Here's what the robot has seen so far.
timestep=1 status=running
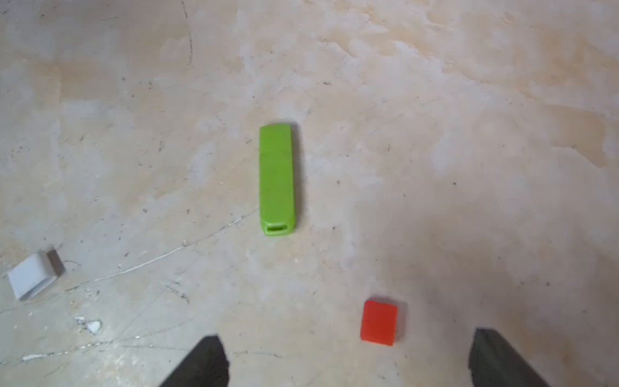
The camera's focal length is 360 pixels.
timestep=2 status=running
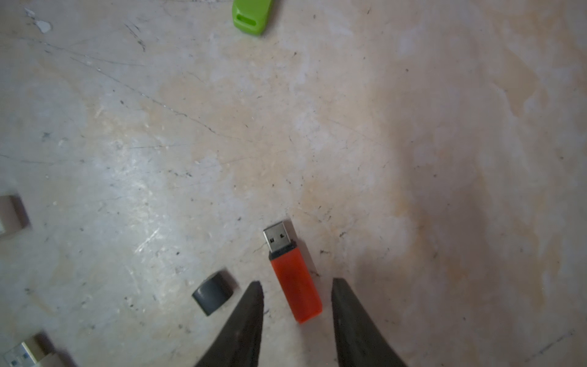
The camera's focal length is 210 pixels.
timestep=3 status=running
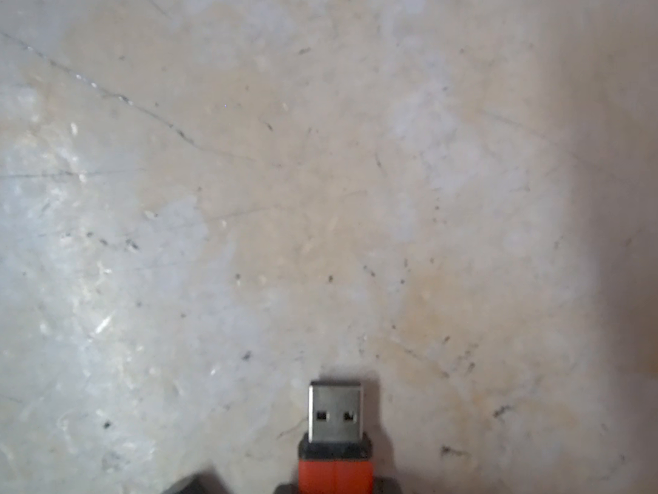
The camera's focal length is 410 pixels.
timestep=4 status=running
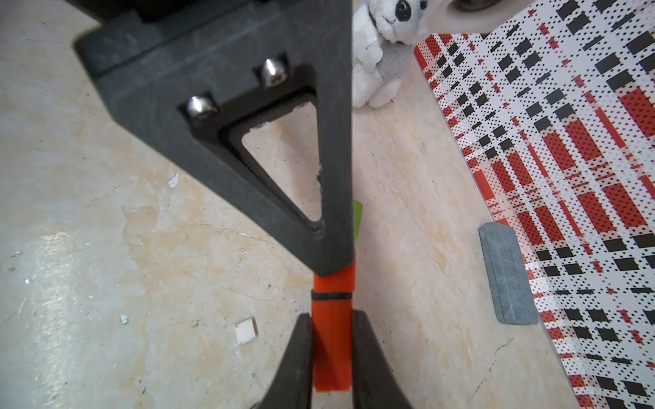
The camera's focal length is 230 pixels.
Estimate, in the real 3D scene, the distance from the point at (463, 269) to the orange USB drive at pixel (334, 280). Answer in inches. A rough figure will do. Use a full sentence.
Between the point at (463, 269) and the orange USB drive at pixel (334, 280), the distance is 15 inches.
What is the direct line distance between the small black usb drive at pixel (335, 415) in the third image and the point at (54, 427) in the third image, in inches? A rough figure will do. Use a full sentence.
The distance separating the small black usb drive at pixel (335, 415) in the third image and the point at (54, 427) in the third image is roughly 3 inches.
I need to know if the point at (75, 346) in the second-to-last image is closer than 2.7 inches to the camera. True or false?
False.
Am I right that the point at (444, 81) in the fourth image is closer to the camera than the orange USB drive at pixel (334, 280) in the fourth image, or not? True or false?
False.
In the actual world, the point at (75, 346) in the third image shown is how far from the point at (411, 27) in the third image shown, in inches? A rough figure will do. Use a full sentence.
distance from the point at (75, 346) in the third image shown to the point at (411, 27) in the third image shown is roughly 4 inches
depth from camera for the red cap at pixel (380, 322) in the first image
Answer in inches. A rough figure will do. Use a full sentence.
The z-distance from the camera to the red cap at pixel (380, 322) in the first image is 7 inches.
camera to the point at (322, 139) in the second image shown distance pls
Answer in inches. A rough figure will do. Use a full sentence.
From where the picture was taken, the point at (322, 139) in the second image shown is about 5 inches away.
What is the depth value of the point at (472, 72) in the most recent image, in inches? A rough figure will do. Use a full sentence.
The depth of the point at (472, 72) in the most recent image is 21 inches.
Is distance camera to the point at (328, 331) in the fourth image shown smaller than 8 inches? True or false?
True.
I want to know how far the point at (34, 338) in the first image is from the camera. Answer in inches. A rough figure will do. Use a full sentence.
From the look of it, the point at (34, 338) in the first image is 8 inches from the camera.
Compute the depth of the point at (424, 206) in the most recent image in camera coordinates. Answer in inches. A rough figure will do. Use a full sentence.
The point at (424, 206) in the most recent image has a depth from the camera of 16 inches.
